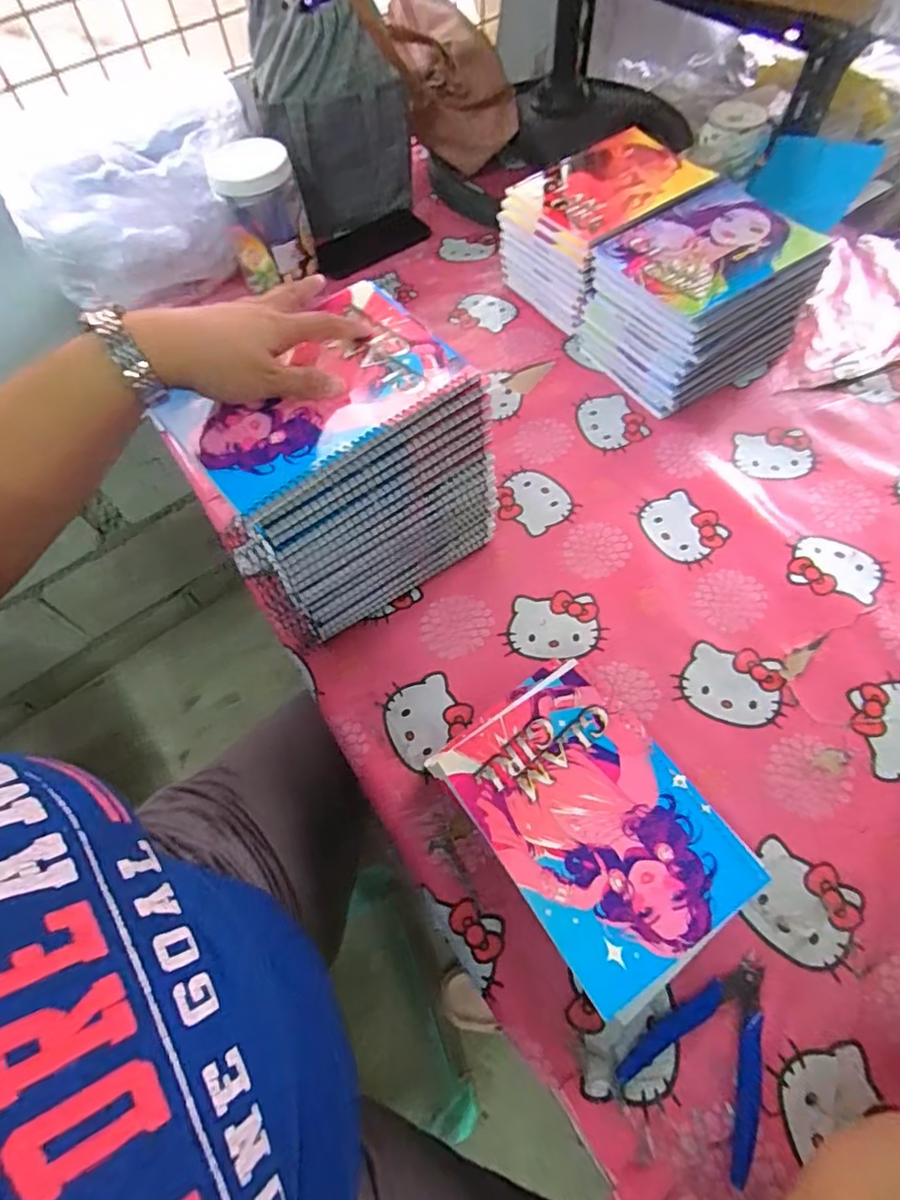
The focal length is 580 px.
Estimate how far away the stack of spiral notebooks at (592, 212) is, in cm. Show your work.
Edges: (652, 138), (513, 292)
Physical size across the view: about 25.8 cm
Apparent size = sqrt((652 - 513)^2 + (292 - 138)^2) = 207 px
Distance = focal length * physical size / apparent size = 580 * 25.8 / 207 = 72.3 cm
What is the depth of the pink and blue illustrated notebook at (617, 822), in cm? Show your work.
Edges: (504, 706), (694, 957)
Physical size across the view: about 23.8 cm
Apparent size = sqrt((694 - 504)^2 + (957 - 706)^2) = 315 px
Distance = focal length * physical size / apparent size = 580 * 23.8 / 315 = 43.8 cm
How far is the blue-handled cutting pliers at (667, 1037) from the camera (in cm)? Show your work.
Edges: (740, 965), (740, 1191)
Physical size across the view: about 14.8 cm
Apparent size = 1191 - 965 = 226 px
Distance = focal length * physical size / apparent size = 580 * 14.8 / 226 = 38.0 cm
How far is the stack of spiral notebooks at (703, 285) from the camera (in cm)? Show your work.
Edges: (589, 360), (822, 233)
Physical size across the view: about 29.7 cm
Apparent size = sqrt((822 - 589)^2 + (360 - 233)^2) = 265 px
Distance = focal length * physical size / apparent size = 580 * 29.7 / 265 = 65.0 cm
